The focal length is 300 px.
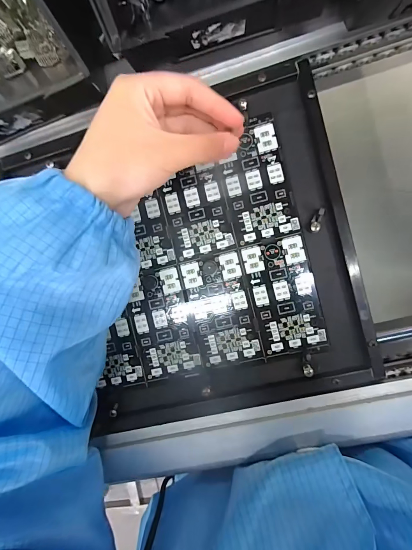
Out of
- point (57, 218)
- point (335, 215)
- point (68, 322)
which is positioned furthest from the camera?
point (335, 215)

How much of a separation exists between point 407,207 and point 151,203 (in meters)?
0.29

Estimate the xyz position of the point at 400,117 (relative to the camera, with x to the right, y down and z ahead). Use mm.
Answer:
(210, -170, 317)

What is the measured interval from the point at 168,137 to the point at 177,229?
0.325 feet

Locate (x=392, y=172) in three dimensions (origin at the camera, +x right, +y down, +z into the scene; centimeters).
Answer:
(21.1, -11.6, 33.2)

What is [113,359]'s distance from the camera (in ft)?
0.95

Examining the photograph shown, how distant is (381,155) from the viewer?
1.091ft

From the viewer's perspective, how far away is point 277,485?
216mm

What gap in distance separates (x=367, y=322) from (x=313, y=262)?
0.07m

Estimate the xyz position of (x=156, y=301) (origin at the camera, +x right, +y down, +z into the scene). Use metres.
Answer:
(-0.045, 0.025, 0.281)

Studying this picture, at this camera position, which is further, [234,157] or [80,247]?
[234,157]

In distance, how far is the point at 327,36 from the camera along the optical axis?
241mm

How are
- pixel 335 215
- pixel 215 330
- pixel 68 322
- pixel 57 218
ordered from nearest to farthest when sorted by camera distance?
pixel 57 218, pixel 68 322, pixel 335 215, pixel 215 330

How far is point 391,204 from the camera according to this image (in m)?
0.34

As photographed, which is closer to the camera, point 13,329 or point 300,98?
point 13,329

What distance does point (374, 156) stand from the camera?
0.34 meters

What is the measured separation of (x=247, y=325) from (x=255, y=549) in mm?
147

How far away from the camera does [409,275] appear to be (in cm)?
35.3

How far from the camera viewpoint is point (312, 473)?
217 mm

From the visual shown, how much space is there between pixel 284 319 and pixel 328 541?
0.15 meters

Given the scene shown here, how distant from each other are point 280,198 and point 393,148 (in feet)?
0.57

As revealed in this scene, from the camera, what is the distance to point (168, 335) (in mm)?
282

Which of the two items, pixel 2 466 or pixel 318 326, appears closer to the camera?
pixel 2 466
